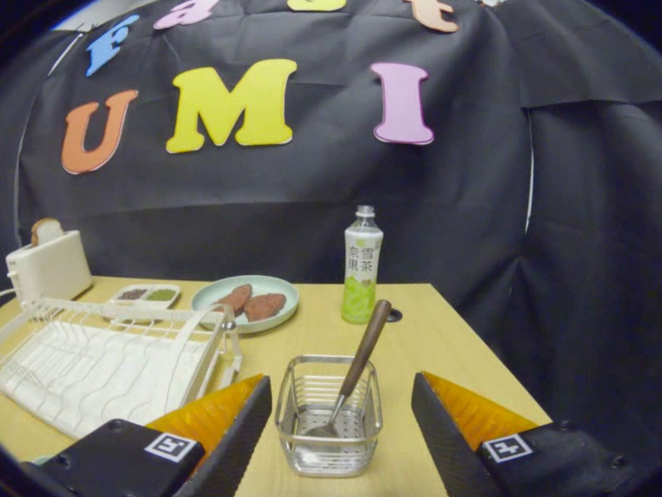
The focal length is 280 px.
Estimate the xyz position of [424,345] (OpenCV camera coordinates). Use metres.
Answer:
(0.138, 0.162, 0.375)

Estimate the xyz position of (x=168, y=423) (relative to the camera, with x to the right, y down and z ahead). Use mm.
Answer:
(-69, 79, 77)

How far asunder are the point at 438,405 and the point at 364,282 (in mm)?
327

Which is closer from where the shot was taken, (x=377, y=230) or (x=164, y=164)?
(x=377, y=230)

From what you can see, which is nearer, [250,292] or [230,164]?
[250,292]

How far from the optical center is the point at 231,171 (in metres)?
0.652

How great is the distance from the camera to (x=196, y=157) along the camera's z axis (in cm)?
63.4

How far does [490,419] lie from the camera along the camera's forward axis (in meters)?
0.078

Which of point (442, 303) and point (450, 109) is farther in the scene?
point (450, 109)

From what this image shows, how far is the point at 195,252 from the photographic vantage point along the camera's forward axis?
0.695 m

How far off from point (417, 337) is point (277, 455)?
0.944ft

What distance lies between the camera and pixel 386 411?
0.817 feet

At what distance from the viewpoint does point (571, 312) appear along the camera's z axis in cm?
50.7

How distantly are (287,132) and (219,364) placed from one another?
0.596 metres

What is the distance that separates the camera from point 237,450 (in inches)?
3.04

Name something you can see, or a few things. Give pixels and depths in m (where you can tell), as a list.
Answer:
- wooden-handled spoon [357,366]
- pale green round plate [284,288]: 0.553 m

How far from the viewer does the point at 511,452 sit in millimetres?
50

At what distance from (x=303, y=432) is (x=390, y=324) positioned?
0.870 ft
